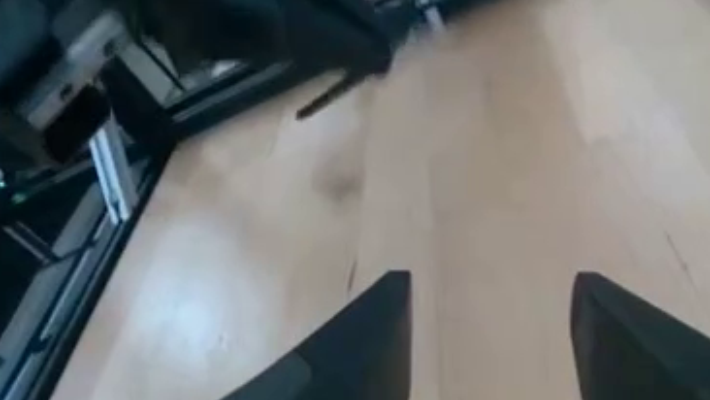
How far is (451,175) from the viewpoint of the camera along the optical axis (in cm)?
38.5

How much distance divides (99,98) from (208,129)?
443 mm

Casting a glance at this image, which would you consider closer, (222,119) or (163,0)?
(163,0)

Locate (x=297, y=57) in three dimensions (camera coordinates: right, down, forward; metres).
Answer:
(-0.020, -0.052, 0.233)

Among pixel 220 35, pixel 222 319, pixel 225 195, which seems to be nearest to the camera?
pixel 220 35

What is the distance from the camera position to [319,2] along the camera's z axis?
235 mm

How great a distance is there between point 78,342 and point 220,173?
175mm

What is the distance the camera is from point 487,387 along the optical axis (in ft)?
0.864

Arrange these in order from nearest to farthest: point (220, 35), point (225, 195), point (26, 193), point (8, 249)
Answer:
point (220, 35) < point (225, 195) < point (26, 193) < point (8, 249)

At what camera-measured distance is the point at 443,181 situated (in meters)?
0.384

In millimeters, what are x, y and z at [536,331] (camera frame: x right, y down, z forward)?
(81, 58, 270)

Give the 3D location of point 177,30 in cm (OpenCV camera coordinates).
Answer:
(-6.0, -5.8, 22.4)

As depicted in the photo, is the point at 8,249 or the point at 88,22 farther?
the point at 8,249

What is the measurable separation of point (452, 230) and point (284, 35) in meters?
0.161

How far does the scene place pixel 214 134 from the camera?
25.25 inches

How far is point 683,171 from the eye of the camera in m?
0.289

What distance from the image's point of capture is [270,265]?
0.416m

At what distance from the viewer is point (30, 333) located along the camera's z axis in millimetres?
2565

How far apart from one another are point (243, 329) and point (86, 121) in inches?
7.51

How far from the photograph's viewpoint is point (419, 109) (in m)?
0.465

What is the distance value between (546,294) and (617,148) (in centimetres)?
9.8

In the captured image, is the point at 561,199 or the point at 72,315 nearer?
the point at 561,199

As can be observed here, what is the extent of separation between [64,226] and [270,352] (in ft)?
9.978
